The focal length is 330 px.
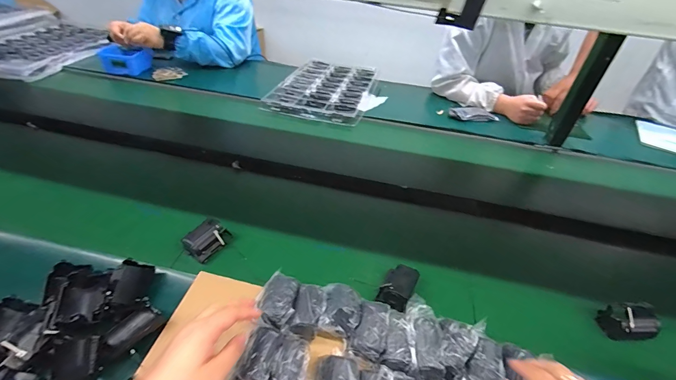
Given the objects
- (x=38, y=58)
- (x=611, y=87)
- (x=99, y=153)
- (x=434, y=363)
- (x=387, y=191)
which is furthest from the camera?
(x=611, y=87)

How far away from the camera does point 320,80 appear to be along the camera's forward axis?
1.196m

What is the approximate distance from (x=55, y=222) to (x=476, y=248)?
1.077 m

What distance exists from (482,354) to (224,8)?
136.8 cm

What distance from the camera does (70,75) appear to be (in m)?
1.140

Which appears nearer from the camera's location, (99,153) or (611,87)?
(99,153)

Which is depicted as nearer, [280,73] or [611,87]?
[280,73]

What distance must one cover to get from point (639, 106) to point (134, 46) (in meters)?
1.896

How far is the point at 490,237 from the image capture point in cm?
72.2

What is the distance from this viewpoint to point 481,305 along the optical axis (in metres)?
0.549

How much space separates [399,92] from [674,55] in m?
0.896

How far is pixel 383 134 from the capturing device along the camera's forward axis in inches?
37.87

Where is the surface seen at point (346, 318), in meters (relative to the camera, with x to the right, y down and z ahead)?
(0.011, 0.173, 0.439)

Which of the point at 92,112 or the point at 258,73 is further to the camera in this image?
the point at 258,73

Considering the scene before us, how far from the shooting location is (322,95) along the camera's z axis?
1.105 meters

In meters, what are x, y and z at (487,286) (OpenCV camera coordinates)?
(0.262, 0.169, 0.572)

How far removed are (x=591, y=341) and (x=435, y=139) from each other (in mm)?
616

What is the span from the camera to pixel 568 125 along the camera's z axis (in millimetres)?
888

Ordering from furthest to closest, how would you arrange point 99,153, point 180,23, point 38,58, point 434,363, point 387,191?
point 180,23, point 38,58, point 99,153, point 387,191, point 434,363

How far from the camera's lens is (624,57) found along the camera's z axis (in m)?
1.918

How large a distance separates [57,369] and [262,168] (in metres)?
0.482

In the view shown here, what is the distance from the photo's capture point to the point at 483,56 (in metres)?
1.140

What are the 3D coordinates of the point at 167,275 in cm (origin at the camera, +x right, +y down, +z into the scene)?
(-27.0, 13.5, 51.5)
